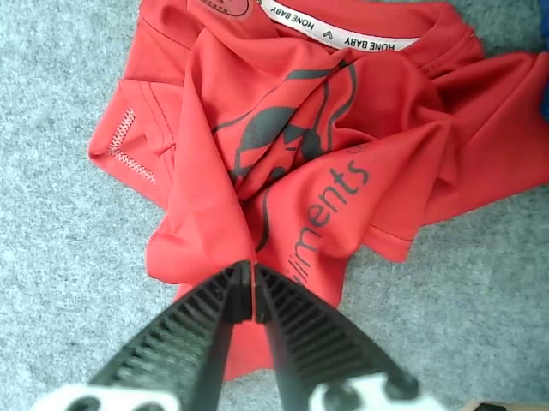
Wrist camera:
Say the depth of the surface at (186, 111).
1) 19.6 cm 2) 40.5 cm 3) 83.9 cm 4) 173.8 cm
1
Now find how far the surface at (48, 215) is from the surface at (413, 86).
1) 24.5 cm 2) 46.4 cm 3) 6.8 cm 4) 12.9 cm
1
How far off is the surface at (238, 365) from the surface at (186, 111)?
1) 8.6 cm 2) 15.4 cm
2
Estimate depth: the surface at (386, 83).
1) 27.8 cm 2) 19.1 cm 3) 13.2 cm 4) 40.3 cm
2
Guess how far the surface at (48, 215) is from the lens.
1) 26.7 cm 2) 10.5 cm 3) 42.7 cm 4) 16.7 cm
1
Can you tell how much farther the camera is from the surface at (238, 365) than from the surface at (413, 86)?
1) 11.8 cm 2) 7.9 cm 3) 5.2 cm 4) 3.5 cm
3
